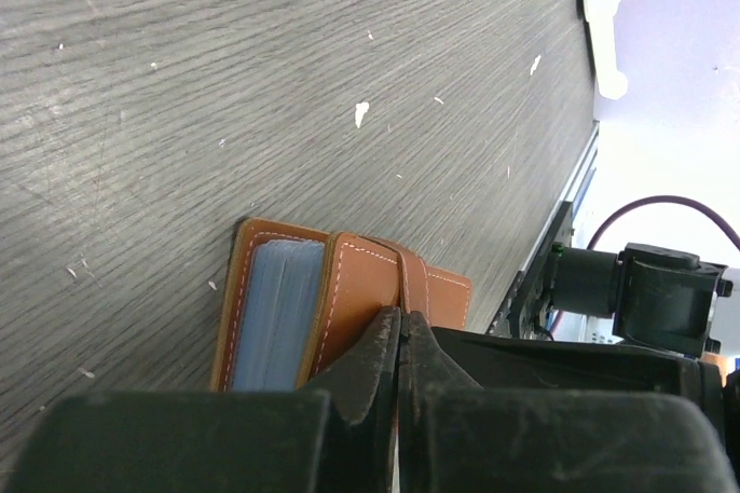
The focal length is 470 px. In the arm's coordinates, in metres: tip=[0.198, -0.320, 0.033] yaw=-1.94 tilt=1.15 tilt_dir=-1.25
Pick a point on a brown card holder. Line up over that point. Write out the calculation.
Brown card holder: at (378, 275)
Going straight down, the gripper lands at: (391, 317)
Gap right in the picture ≈ -0.010 m
Gap up in the picture ≈ 0.017 m
Picture right, in the arm's axes = (cos(yaw), sin(yaw)) = (cos(-1.94), sin(-1.94)) = (-0.361, -0.933)
Picture up, in the arm's axes = (-sin(yaw), cos(yaw)) = (0.933, -0.361)
Move = gap right × picture right + gap up × picture up = -0.010 × (-0.361, -0.933) + 0.017 × (0.933, -0.361) = (0.019, 0.003) m
New position = tip + move = (0.198, -0.320) + (0.019, 0.003) = (0.217, -0.317) m
Length of the move = √(0.019² + 0.003²) = 0.019 m
Lined up to begin with (within 0.02 m)? 0.019 < 0.02, so yes
